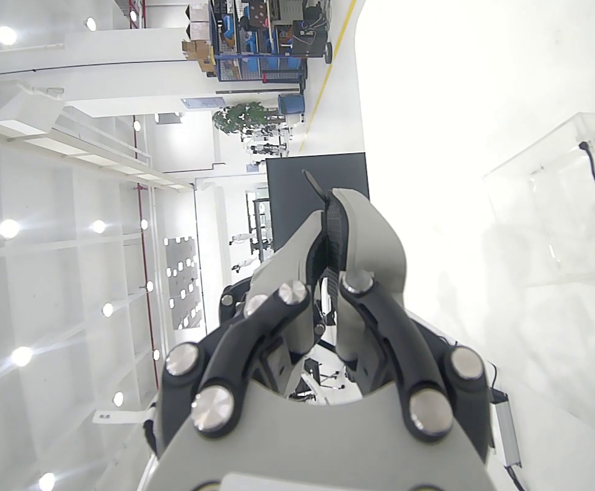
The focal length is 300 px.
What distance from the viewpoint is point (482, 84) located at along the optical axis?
26.4 centimetres

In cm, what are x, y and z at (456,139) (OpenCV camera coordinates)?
(18.8, -12.2, 31.9)

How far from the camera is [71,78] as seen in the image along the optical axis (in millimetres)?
3990

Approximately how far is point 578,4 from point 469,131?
143 mm

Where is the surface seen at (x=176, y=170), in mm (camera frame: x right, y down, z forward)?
(-2678, -1667, 6601)

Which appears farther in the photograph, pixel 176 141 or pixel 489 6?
pixel 176 141

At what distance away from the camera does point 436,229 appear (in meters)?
0.392

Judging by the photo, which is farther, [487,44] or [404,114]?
[404,114]

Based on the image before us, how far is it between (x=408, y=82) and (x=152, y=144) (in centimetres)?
724.4

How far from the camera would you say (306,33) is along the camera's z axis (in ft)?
10.895

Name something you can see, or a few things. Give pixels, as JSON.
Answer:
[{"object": "clear plastic box", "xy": [561, 217]}]

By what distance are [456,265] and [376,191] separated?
0.280 m

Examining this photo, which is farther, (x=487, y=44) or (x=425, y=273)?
(x=425, y=273)

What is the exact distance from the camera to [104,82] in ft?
13.357

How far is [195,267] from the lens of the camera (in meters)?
6.740

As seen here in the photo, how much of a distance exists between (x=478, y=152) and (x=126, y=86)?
518.1 centimetres

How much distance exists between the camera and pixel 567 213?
0.201 m

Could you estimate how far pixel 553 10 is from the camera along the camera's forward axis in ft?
0.583
